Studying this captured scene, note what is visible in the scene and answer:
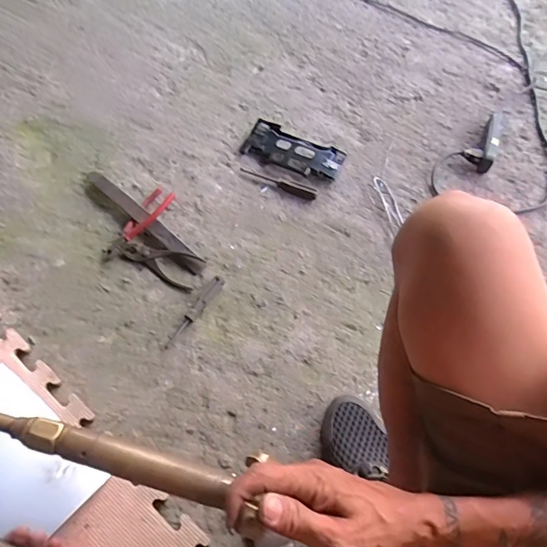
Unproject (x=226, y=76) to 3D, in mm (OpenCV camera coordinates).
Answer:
(-112, -468, 1055)

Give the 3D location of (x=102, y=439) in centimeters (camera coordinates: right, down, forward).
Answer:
(-13.9, 13.5, 35.9)

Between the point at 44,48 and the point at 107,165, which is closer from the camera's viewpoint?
the point at 107,165

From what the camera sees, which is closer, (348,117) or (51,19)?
(348,117)

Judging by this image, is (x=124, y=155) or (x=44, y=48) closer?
(x=124, y=155)

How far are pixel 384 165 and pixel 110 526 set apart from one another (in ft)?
2.608

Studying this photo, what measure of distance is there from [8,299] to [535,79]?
1.258 metres

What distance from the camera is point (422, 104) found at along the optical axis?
3.372 ft

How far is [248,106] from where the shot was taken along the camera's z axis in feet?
3.303

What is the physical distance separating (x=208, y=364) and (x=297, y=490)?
0.402m

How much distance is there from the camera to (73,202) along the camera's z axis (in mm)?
865

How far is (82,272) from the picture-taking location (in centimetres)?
78.7

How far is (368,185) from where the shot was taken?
2.972 feet

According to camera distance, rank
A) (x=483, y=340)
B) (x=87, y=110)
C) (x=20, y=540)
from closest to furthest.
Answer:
(x=483, y=340) < (x=20, y=540) < (x=87, y=110)

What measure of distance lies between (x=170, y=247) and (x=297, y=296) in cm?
24.5

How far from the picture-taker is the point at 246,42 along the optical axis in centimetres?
111.0

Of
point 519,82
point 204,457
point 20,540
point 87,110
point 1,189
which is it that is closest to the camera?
point 20,540

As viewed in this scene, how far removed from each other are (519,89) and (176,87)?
82.5 cm

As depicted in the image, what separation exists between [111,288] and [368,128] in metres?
0.638

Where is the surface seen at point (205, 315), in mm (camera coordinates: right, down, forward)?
(-115, 71, 754)

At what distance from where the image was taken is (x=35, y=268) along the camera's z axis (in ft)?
2.580

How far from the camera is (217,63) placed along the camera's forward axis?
3.520 ft

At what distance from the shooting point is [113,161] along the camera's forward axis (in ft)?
2.969
